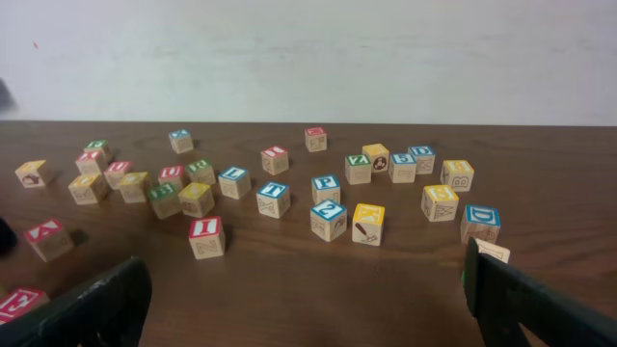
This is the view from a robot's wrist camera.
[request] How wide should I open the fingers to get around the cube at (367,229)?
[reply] 29 mm.
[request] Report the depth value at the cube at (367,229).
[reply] 328 mm.
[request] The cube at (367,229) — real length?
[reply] 41 mm.
